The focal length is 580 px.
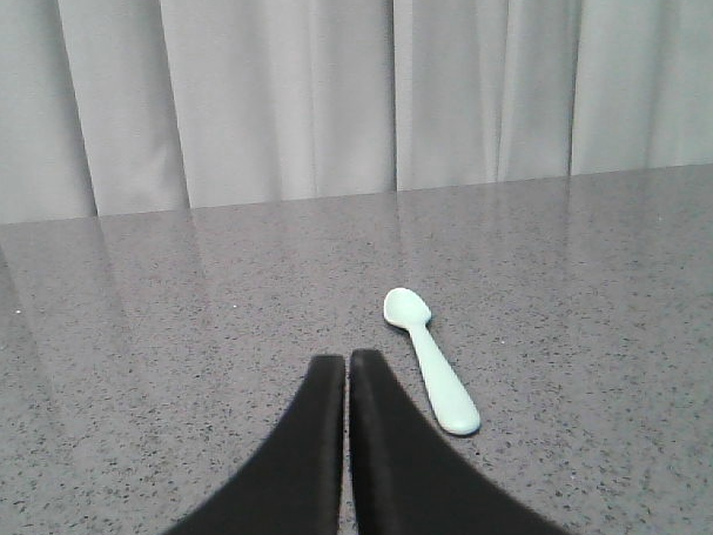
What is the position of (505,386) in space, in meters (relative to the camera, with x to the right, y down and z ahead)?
(0.086, 0.068, 0.340)

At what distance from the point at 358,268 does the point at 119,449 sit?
266mm

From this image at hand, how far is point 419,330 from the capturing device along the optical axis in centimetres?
38.5

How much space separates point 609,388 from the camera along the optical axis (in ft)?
1.091

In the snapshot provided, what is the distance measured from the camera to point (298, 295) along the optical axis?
18.77 inches

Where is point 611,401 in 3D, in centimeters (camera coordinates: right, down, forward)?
(13.7, 7.2, 32.1)

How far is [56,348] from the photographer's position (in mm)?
421

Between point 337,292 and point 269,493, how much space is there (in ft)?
1.339

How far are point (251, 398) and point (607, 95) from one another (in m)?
0.615

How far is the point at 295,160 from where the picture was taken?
0.756 metres

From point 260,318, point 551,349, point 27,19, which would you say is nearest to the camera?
point 551,349

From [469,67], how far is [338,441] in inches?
28.04

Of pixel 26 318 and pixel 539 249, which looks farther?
pixel 539 249

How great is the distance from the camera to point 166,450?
0.308m

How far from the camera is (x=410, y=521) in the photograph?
0.065 m

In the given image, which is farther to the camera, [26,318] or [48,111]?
[48,111]

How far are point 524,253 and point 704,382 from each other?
0.217 meters

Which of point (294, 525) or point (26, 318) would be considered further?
point (26, 318)

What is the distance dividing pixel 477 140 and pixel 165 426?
22.46 inches

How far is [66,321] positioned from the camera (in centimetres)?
46.4

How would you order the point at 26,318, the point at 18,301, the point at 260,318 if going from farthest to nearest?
the point at 18,301 → the point at 26,318 → the point at 260,318

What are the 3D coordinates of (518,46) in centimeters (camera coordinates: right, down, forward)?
(19.6, -26.8, 70.2)

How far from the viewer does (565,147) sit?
0.768 m
